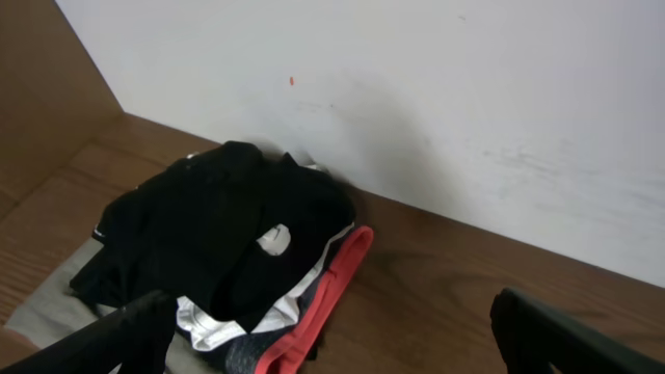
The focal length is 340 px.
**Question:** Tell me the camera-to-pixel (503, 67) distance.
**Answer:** ~30.5 centimetres

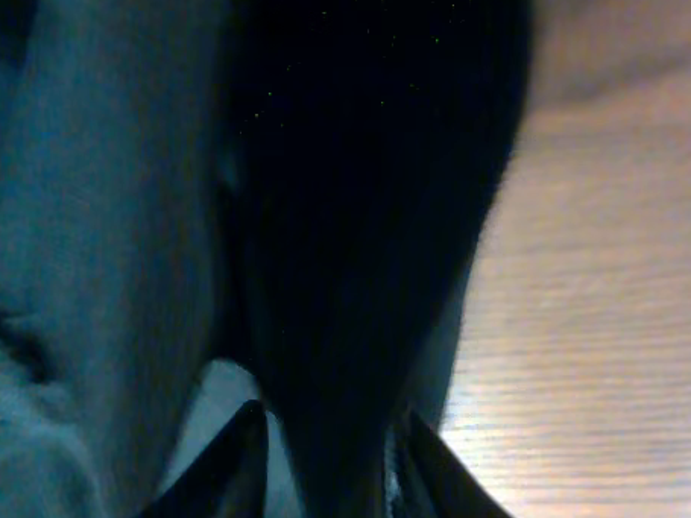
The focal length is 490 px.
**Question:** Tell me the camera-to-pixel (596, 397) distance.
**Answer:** ~16.8 centimetres

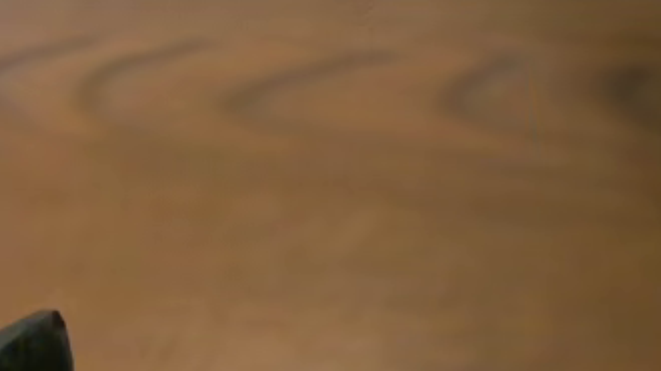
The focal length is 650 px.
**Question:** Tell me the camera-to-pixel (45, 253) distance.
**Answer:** ~41.2 centimetres

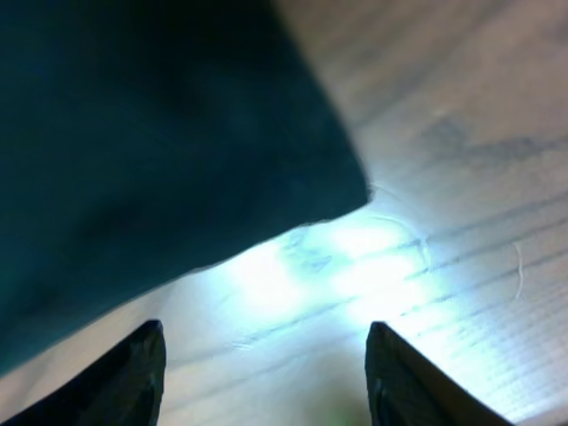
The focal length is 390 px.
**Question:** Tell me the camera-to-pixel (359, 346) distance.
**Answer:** ~19.0 centimetres

